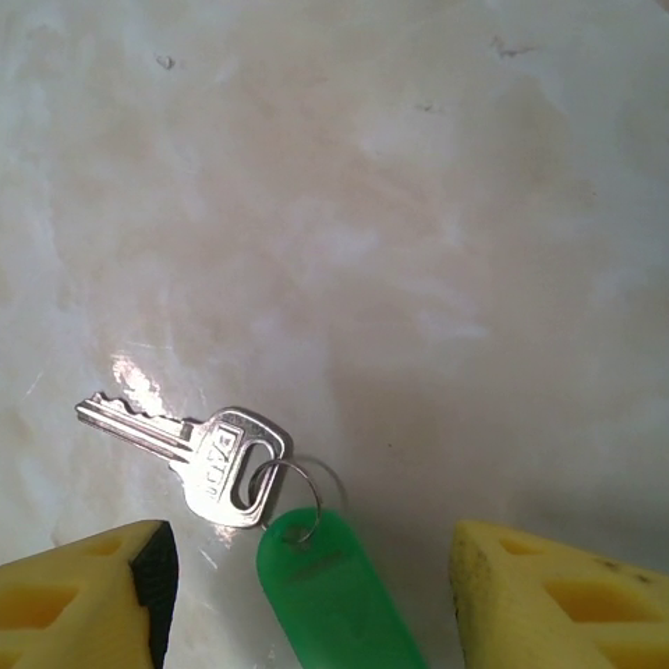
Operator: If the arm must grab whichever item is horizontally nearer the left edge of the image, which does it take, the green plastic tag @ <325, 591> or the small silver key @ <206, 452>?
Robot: the small silver key
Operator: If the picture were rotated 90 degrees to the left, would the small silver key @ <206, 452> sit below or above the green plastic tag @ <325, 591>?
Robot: below
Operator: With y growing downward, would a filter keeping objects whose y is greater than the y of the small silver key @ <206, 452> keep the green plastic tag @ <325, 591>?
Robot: yes
